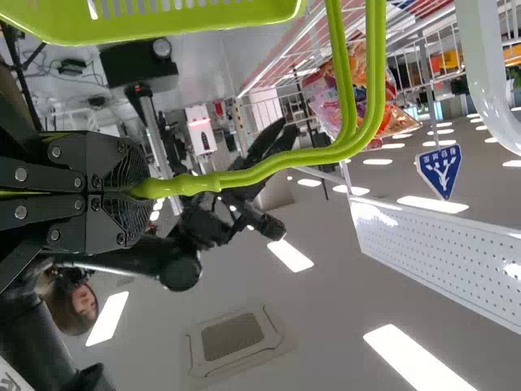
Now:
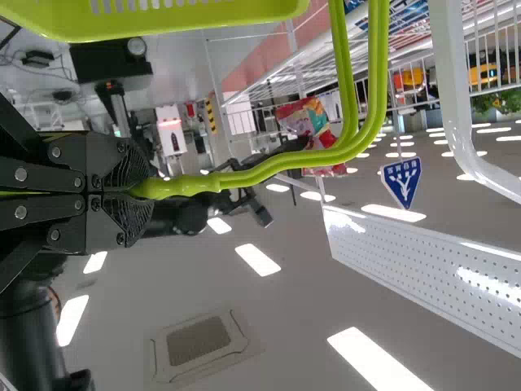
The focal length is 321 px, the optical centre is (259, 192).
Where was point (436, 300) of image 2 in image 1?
[477, 297]
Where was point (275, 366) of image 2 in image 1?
[309, 363]
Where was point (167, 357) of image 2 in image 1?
[202, 352]
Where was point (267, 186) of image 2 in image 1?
[298, 182]
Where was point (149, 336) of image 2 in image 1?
[185, 331]
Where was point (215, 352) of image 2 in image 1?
[249, 348]
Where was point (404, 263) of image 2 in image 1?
[438, 257]
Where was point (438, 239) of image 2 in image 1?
[476, 229]
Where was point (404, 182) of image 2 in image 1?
[442, 171]
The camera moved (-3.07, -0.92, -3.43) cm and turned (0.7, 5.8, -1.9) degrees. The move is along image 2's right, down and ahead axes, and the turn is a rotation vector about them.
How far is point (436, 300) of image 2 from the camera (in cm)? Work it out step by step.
In image 1: (477, 297)
Lens distortion: small
Corrected for the turn = (477, 297) rotated by (-0.7, -5.8, 1.9) degrees = (430, 301)
Shift in x = 430 - 436 = -6 px, too small to triangulate
Estimated depth ≈ 65.2 cm
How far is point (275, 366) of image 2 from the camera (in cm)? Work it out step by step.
In image 1: (309, 363)
Lens distortion: small
Corrected for the turn = (309, 363) rotated by (-0.7, -5.8, 1.9) degrees = (271, 367)
Shift in x = 271 - 275 = -4 px, too small to triangulate
Estimated depth ≈ 246.0 cm
